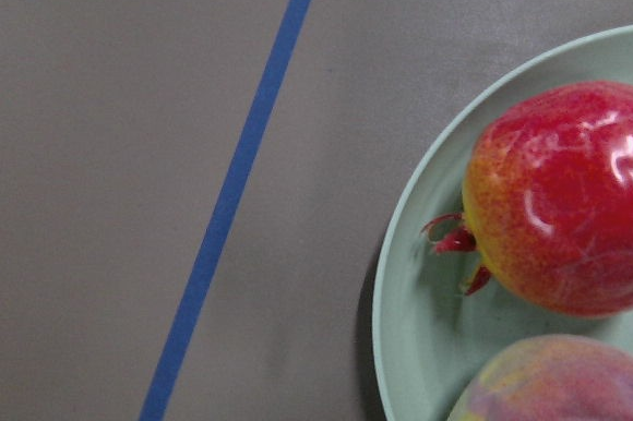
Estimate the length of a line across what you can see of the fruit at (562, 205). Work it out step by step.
Physical span ≈ 7.5 cm
Opposite edges: (562, 87), (562, 311)
Span in the image = 311 - 87 = 224 px
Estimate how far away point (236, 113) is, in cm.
23.4
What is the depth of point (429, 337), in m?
0.206
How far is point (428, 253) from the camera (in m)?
0.209
